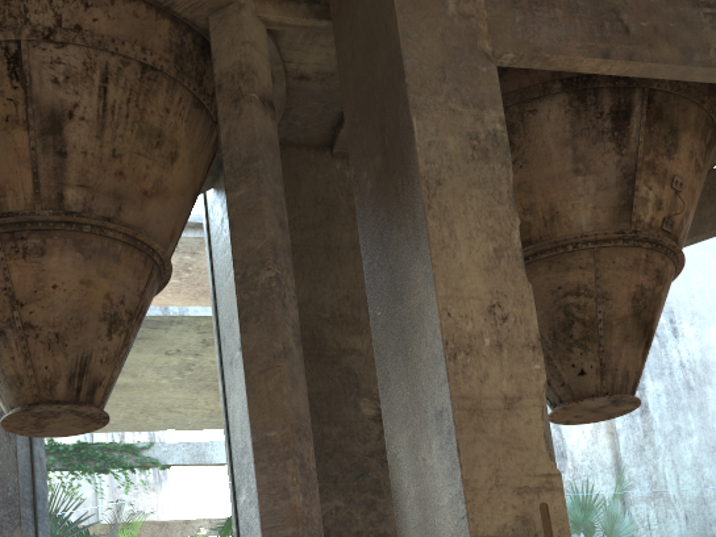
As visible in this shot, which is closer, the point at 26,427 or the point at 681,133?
the point at 26,427

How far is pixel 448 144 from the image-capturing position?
7261 millimetres

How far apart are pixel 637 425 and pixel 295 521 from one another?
50.7m

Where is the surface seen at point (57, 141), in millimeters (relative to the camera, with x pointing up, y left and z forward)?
(880, 2140, 8544)

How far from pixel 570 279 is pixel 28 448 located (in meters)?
5.45

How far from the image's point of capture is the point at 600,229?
10049mm

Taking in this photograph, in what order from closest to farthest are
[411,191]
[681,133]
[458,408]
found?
[458,408]
[411,191]
[681,133]

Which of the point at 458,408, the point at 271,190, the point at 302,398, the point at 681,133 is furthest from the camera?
the point at 681,133

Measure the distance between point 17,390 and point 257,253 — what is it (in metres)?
2.10

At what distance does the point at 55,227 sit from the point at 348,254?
3.13 meters

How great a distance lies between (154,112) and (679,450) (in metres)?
50.2

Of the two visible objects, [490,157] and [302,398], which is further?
[302,398]

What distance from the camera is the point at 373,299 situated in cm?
780

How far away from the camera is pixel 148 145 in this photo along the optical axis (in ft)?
29.4

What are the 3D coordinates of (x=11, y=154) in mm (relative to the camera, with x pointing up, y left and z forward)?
(785, 2454, 8469)

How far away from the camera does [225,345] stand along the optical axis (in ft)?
35.9

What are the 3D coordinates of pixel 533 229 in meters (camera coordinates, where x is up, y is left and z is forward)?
(0.31, -1.49, 10.12)

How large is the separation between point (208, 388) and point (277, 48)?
4287 centimetres

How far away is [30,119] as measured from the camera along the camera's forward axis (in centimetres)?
848

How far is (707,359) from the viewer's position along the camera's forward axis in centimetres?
5821

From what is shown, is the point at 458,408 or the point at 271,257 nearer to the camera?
the point at 458,408

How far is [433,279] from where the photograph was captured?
6.84 metres

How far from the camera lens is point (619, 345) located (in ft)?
33.2
